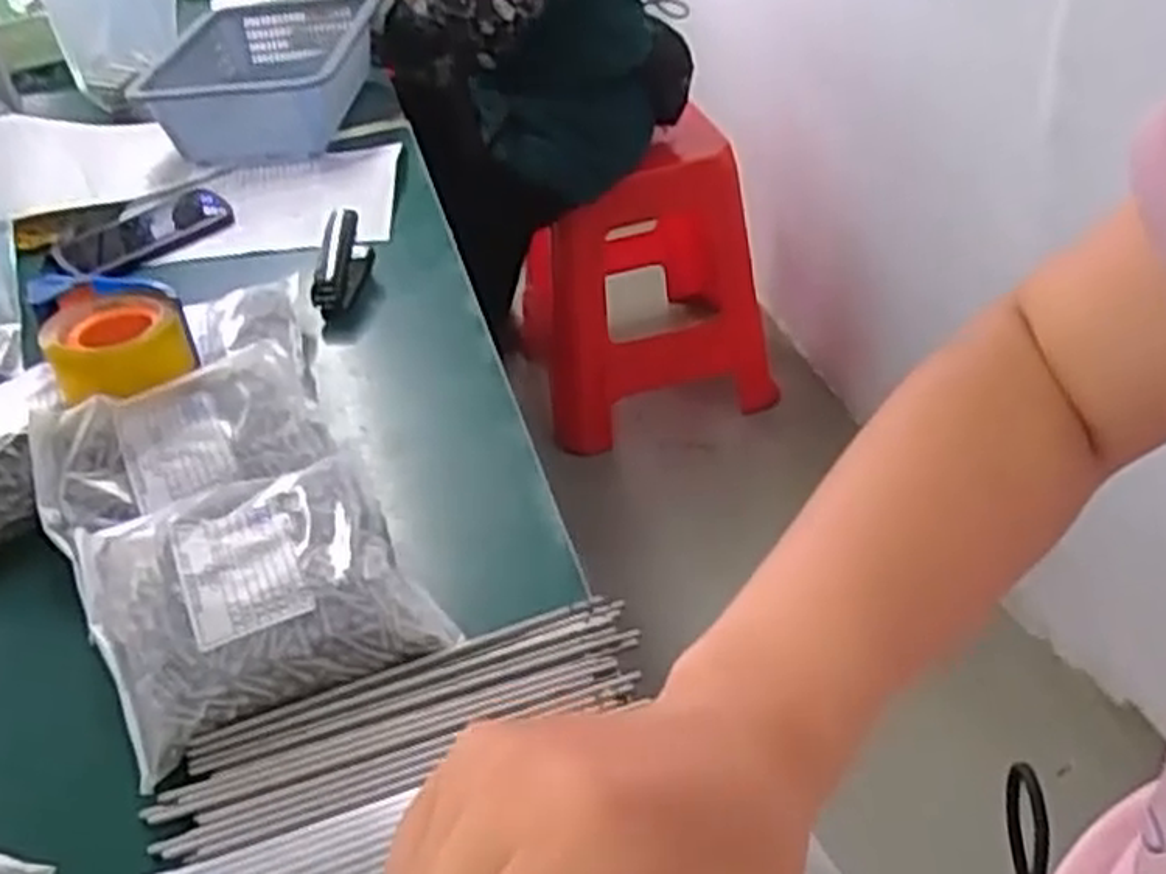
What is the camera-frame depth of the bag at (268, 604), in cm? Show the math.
Edge pixels: (142, 790), (460, 634)
True span parallel to the image plane ≈ 22.3 cm
Span in pixels = √((460 - 142)² + (790 - 634)²) = 354 px
Focal length ≈ 1110 px
Distance from the camera = focal length × true span / span in pixels = 1110 × 22.3 / 354 = 69.9 cm
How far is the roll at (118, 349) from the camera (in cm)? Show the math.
Edge pixels: (40, 348), (193, 349)
True span parallel to the image plane ≈ 11.5 cm
Span in pixels = √((193 - 40)² + (349 - 348)²) = 153 px
Distance from the camera = focal length × true span / span in pixels = 1110 × 11.5 / 153 = 83.4 cm
